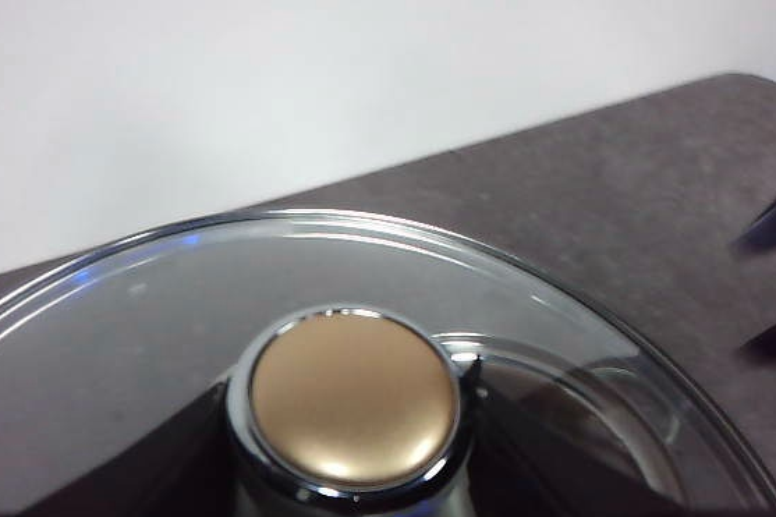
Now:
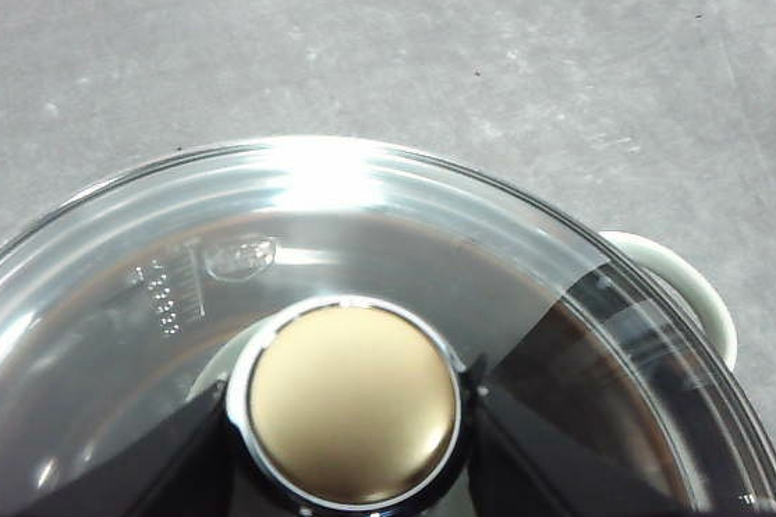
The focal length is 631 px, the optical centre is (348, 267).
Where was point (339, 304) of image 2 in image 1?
moved
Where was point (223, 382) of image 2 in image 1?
on the gripper
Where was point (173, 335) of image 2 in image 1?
hidden
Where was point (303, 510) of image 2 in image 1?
moved
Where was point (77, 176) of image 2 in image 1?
hidden
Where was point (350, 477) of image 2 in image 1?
moved
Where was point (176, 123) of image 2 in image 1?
hidden
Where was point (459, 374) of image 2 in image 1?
on the gripper
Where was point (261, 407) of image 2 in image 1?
moved
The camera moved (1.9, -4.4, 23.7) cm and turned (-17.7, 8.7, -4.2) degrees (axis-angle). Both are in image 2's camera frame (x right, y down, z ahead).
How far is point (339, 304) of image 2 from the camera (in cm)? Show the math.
Match in image 1: it moved, so can't triangulate
Depth by eye ≈ 12.1 cm
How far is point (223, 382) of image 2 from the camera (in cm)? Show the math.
Match in image 1: it moves with the camera, so can't triangulate
Depth by eye ≈ 12.4 cm
